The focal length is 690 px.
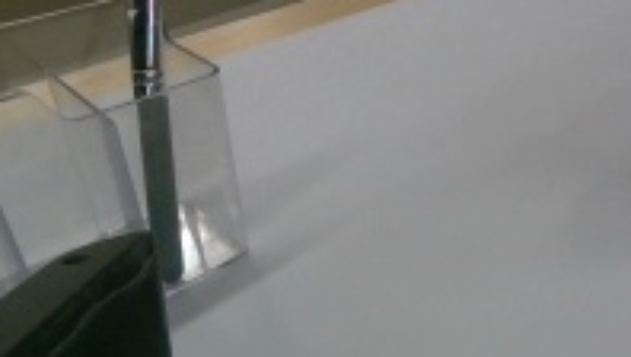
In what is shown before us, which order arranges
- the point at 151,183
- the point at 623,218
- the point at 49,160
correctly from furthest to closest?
the point at 623,218 → the point at 151,183 → the point at 49,160

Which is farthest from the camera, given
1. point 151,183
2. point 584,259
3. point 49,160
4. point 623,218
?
point 623,218

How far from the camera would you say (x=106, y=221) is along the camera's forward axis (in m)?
0.256

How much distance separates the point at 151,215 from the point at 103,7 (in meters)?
0.085

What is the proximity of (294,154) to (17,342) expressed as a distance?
1.003ft

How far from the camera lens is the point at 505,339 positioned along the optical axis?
24.9 centimetres

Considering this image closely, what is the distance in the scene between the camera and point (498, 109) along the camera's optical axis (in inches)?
15.67

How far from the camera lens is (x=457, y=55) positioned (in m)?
0.464

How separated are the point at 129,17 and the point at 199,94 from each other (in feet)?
0.158

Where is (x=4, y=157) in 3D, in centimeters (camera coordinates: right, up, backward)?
(-9.2, 0.6, -22.6)

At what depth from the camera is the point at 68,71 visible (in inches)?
11.28

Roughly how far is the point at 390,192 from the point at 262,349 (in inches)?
4.37

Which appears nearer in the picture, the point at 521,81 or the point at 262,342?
the point at 262,342

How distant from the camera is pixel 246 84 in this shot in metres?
0.447

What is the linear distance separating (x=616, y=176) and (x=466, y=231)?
0.090 meters

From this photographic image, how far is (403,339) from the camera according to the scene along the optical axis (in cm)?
25.5

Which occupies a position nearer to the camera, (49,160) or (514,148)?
(49,160)

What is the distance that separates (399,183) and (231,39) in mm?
273

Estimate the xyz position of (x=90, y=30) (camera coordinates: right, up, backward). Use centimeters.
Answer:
(-8.5, 5.7, -28.7)

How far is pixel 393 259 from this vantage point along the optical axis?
294mm

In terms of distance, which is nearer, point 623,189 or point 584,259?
point 584,259

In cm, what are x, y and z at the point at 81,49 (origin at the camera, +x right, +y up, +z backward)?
(-8.9, 4.9, -28.7)

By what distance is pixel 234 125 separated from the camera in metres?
0.404
